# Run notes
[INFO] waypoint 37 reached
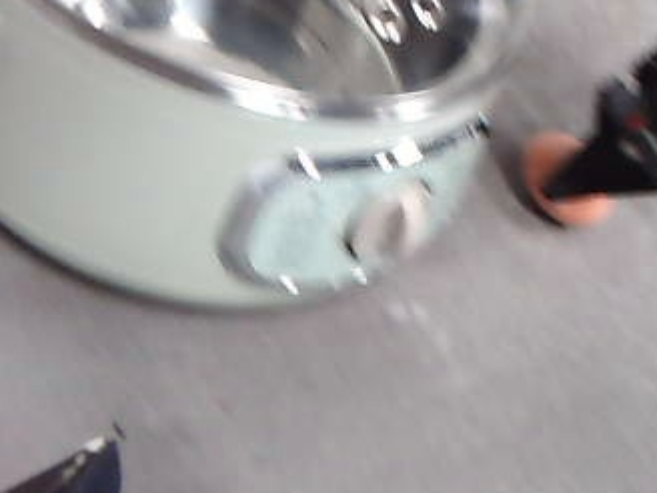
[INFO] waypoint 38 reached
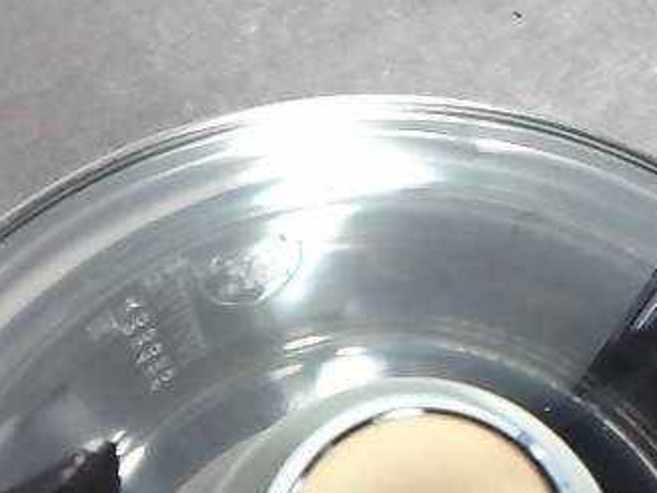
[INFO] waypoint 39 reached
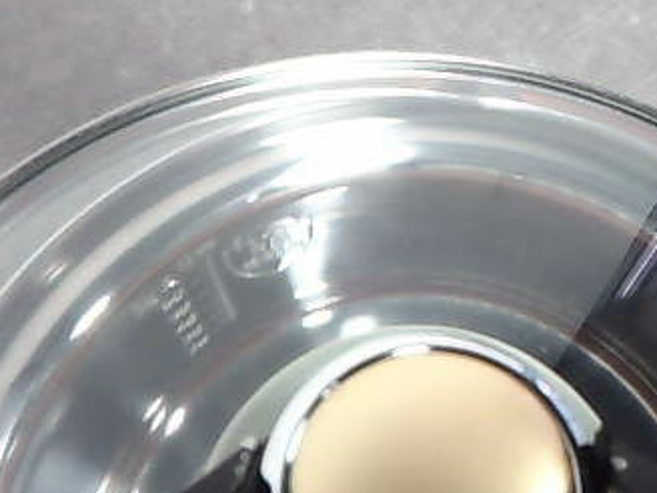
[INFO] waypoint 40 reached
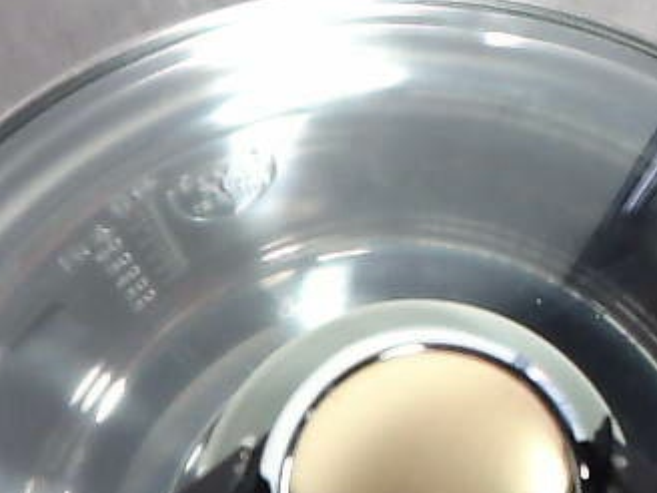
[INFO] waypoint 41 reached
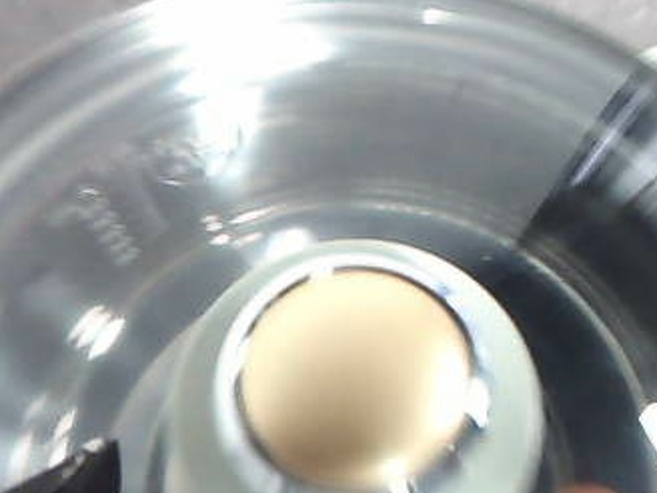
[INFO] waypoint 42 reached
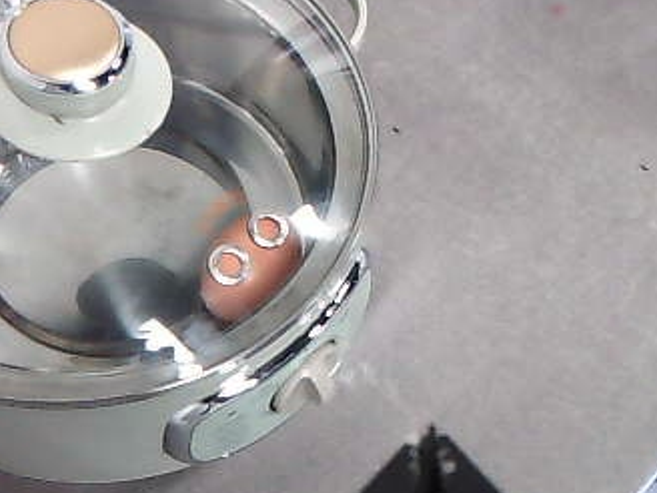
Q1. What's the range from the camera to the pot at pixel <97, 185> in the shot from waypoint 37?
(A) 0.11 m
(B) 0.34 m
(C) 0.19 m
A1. B

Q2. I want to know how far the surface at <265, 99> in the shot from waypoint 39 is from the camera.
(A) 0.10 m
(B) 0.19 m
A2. B

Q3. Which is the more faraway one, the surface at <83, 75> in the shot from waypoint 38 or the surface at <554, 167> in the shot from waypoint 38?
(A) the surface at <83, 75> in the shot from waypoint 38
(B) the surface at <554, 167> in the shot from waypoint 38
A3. A

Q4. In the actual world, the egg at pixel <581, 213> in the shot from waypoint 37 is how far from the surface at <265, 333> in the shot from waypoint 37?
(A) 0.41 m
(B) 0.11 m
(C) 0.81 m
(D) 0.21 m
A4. D

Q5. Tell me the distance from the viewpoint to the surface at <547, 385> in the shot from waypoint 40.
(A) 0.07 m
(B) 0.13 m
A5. B

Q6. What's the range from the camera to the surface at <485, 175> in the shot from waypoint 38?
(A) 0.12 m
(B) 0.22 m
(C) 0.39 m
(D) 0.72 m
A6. B

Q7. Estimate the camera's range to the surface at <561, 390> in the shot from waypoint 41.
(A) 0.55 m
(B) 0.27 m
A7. B

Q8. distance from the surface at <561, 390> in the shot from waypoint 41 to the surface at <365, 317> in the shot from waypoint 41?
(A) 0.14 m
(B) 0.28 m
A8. A

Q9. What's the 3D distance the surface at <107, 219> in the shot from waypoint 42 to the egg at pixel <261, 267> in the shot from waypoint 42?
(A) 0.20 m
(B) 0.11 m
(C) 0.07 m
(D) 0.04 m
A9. B

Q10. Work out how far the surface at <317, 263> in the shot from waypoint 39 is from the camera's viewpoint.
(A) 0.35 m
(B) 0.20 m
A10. B

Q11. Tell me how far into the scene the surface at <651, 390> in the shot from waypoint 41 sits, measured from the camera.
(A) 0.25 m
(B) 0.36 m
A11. A

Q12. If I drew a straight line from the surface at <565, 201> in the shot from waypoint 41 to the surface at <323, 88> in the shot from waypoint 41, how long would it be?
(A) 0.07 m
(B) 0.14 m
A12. A

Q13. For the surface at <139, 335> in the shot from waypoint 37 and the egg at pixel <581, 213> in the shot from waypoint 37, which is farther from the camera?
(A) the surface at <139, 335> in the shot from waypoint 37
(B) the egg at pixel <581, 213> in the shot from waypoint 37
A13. B

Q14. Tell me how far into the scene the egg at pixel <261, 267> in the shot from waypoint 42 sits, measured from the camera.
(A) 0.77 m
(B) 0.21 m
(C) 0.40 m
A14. C

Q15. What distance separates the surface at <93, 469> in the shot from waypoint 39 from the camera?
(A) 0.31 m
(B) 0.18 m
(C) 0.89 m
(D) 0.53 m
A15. B

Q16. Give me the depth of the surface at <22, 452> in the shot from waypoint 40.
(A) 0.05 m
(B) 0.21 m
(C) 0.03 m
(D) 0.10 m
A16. B

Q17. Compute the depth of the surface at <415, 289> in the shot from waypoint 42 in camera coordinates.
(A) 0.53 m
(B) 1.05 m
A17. A

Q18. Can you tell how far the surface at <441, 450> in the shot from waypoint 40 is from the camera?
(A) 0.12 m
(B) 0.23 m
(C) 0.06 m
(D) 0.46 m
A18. A

